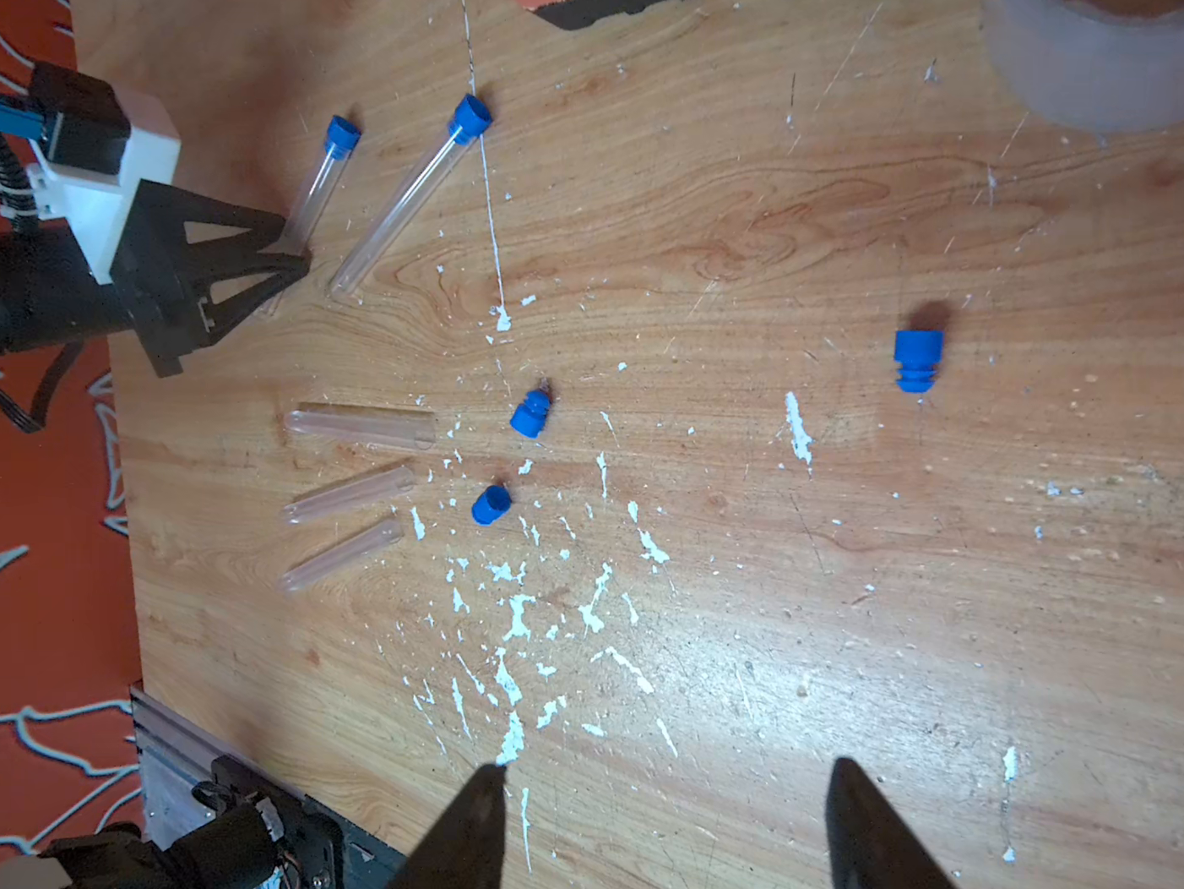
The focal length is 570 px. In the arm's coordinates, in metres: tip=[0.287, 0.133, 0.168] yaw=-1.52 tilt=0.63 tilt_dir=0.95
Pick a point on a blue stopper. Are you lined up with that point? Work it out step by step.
Blue stopper: pixel (920, 346)
Spot straight below the gripper: (865, 574)
Error right in the picture ≈ 0.018 m
Error up in the picture ≈ 0.082 m
Picture right, in the arm's axes = (cos(yaw), sin(yaw)) = (cos(-1.52), sin(-1.52)) = (0.051, -0.999)
Picture up, in the arm's axes = (-sin(yaw), cos(yaw)) = (0.999, 0.051)
Move = error right × picture right + error up × picture up = 0.018 × (0.051, -0.999) + 0.082 × (0.999, 0.051) = (0.083, -0.014) m
Goal = tip + move = (0.287, 0.133) + (0.083, -0.014) = (0.370, 0.119) m
Length of the move = √(0.083² + (-0.014)²) = 0.084 m
Lined up (within 0.02 m)? 0.084 ≥ 0.02, so no
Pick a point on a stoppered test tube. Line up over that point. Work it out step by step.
Stoppered test tube: pixel (469, 120)
Spot straight below the gripper: (865, 574)
Error right in the picture ≈ -0.203 m
Error up in the picture ≈ 0.202 m
Picture right, in the arm's axes = (cos(yaw), sin(yaw)) = (cos(-1.52), sin(-1.52)) = (0.051, -0.999)
Picture up, in the arm's axes = (-sin(yaw), cos(yaw)) = (0.999, 0.051)
Move = error right × picture right + error up × picture up = -0.203 × (0.051, -0.999) + 0.202 × (0.999, 0.051) = (0.191, 0.213) m
Goal = tip + move = (0.287, 0.133) + (0.191, 0.213) = (0.478, 0.346) m
Length of the move = √(0.191² + 0.213²) = 0.286 m
Lined up to begin with (within 0.02 m)? 0.286 ≥ 0.02, so no
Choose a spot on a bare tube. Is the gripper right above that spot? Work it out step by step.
Bare tube: pixel (385, 532)
Spot straight below the gripper: (865, 574)
Error right in the picture ≈ -0.312 m
Error up in the picture ≈ -0.016 m (measured in the arm's xy plane; from this camera angle, the point appears above the landing spot)
Picture right, in the arm's axes = (cos(yaw), sin(yaw)) = (cos(-1.52), sin(-1.52)) = (0.051, -0.999)
Picture up, in the arm's axes = (-sin(yaw), cos(yaw)) = (0.999, 0.051)
Move = error right × picture right + error up × picture up = -0.312 × (0.051, -0.999) + (-0.016) × (0.999, 0.051) = (-0.032, 0.311) m
Goal = tip + move = (0.287, 0.133) + (-0.032, 0.311) = (0.255, 0.444) m
Length of the move = √((-0.032)² + 0.311²) = 0.313 m
Lined up (within 0.02 m)? 0.313 ≥ 0.02, so no
